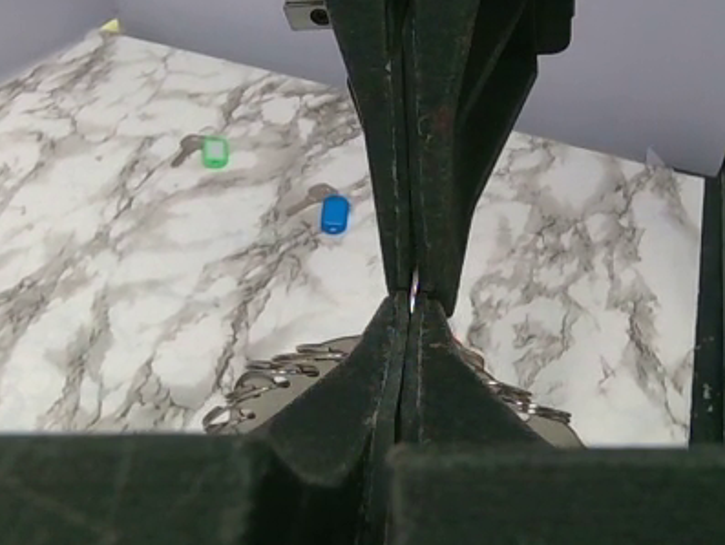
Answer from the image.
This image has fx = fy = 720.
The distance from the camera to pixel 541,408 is 47.2 cm.
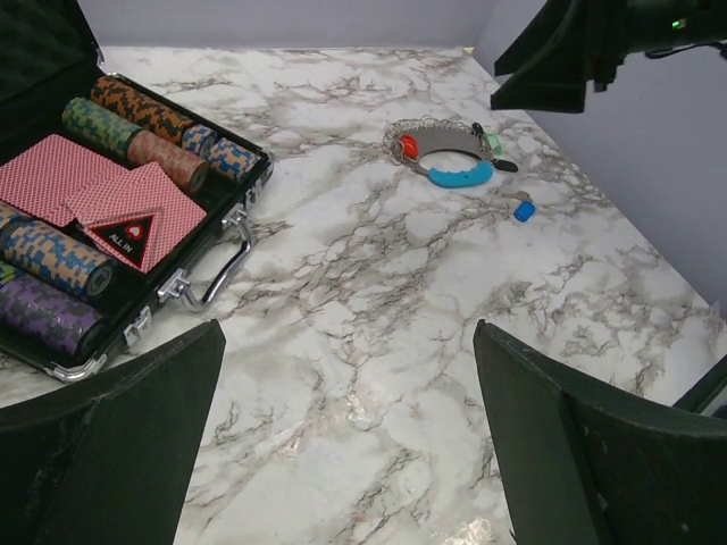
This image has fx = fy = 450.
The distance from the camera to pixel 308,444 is 36.7 cm.
